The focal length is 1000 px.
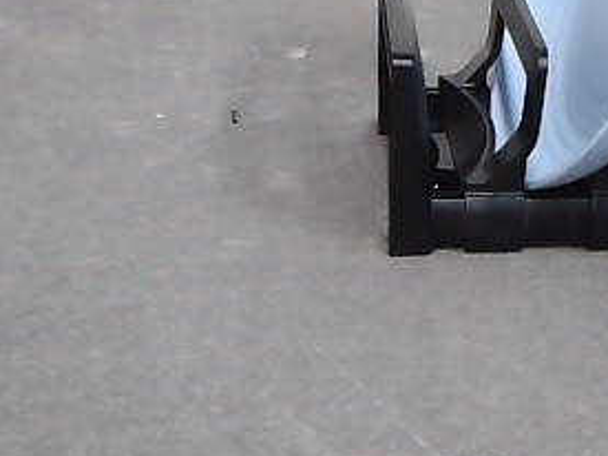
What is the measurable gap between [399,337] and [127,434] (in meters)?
0.093

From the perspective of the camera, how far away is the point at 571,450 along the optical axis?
11.34 inches

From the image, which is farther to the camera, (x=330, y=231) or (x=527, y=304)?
(x=330, y=231)

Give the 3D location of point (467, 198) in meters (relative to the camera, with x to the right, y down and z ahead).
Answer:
(0.062, -0.012, 0.379)

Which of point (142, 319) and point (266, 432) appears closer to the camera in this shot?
point (266, 432)

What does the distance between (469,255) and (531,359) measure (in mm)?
66

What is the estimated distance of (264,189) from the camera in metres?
0.425

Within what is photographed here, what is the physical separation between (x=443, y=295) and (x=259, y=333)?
0.067 meters

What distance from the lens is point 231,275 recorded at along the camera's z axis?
37.2cm

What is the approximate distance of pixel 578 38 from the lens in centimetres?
43.0

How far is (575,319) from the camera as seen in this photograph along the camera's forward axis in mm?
343

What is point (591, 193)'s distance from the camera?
37.8cm

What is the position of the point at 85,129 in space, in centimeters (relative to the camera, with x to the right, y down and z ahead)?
(-9.5, -4.3, 47.2)

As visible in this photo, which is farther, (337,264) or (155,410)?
(337,264)

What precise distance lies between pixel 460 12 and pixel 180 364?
0.349m

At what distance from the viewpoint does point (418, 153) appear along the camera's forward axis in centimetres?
37.0

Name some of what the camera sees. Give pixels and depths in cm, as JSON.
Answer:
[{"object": "table", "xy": [85, 315], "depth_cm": 35.3}]

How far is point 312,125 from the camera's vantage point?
1.560 feet
